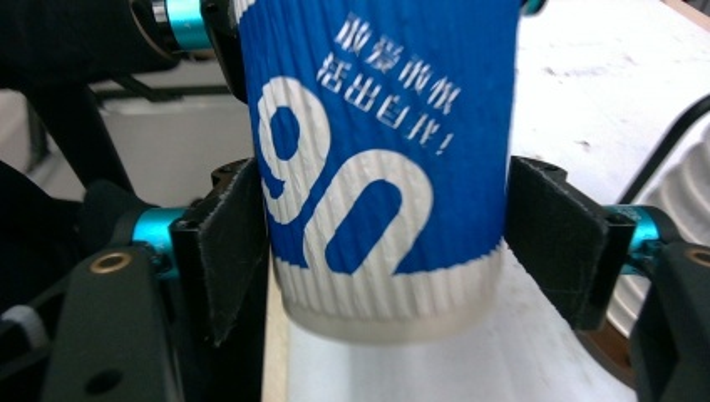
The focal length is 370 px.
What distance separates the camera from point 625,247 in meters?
0.072

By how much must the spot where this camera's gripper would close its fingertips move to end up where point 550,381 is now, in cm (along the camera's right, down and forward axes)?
(9.7, 9.2, 8.4)

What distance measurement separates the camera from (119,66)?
284mm

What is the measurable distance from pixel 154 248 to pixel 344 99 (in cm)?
5.1

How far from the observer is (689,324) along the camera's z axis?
58 millimetres

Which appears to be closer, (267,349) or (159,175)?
(267,349)

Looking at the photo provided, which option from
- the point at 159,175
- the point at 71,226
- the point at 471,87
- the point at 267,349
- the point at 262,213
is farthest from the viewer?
the point at 159,175

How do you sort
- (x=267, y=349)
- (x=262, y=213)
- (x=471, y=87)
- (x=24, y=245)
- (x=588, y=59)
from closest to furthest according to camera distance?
(x=471, y=87)
(x=262, y=213)
(x=267, y=349)
(x=24, y=245)
(x=588, y=59)

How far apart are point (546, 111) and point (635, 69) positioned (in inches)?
5.61

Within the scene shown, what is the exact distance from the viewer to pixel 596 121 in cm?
34.0

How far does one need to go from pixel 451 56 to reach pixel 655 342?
0.214ft

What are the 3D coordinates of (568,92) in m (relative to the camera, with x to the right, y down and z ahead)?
(0.219, -0.111, 0.372)

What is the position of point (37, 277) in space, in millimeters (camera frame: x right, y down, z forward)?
(-242, 58, 275)

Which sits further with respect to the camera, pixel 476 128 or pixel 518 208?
pixel 518 208

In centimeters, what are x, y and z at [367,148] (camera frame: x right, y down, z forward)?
(0.3, -1.0, 7.3)

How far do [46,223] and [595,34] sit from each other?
2.061ft

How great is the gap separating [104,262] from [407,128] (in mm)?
64

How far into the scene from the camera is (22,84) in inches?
12.38

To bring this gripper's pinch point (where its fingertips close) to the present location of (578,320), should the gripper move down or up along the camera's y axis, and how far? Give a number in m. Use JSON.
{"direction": "down", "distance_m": 0.020}

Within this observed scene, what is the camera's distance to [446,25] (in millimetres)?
66

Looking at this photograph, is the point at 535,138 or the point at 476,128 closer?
the point at 476,128

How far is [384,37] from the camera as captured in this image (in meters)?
0.066

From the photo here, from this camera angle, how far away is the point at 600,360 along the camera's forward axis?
0.200 m

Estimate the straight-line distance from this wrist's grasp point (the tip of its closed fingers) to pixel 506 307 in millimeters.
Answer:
153

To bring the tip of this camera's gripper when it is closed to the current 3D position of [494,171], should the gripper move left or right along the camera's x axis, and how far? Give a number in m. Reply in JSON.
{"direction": "right", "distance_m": 0.022}

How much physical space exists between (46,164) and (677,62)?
6.183ft

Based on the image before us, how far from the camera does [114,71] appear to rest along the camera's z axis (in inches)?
11.45
